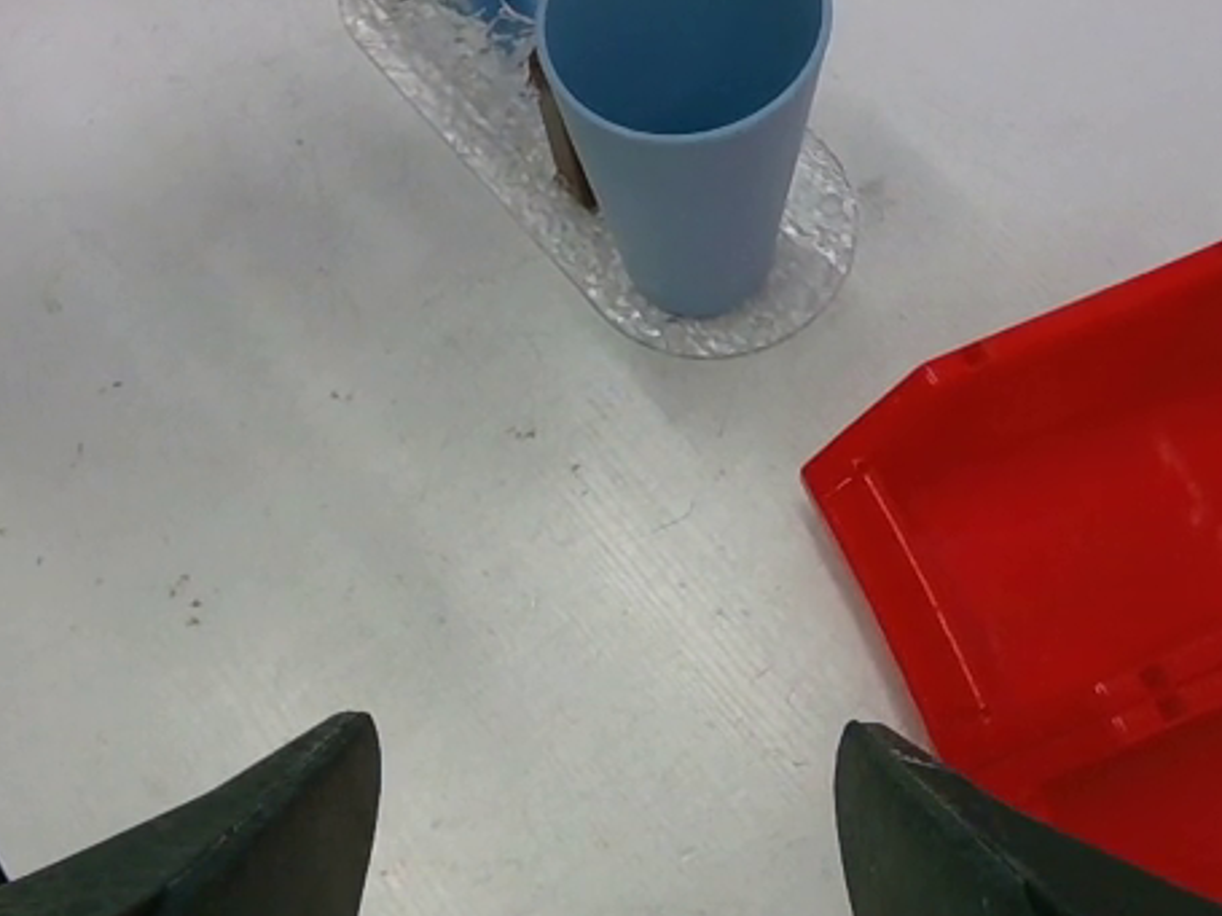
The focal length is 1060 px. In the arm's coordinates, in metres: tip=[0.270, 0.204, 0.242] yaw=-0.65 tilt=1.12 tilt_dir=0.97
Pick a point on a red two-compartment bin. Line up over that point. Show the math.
Red two-compartment bin: pixel (1115, 509)
Going straight down, the gripper lands at: (678, 834)
Offset right in the picture ≈ 0.166 m
Offset up in the picture ≈ 0.117 m
Picture right, in the arm's axes = (cos(yaw), sin(yaw)) = (cos(-0.65), sin(-0.65)) = (0.796, -0.605)
Picture up, in the arm's axes = (-sin(yaw), cos(yaw)) = (0.605, 0.796)
Move = offset right * picture right + offset up * picture up = 0.166 * (0.796, -0.605) + 0.117 * (0.605, 0.796) = (0.203, -0.007) m
Goal = tip + move = (0.270, 0.204) + (0.203, -0.007) = (0.473, 0.197) m
Distance to move = sqrt(0.203^2 + (-0.007)^2) = 0.203 m
Lined up before the move (within 0.02 m)? 0.203 >= 0.02, so no
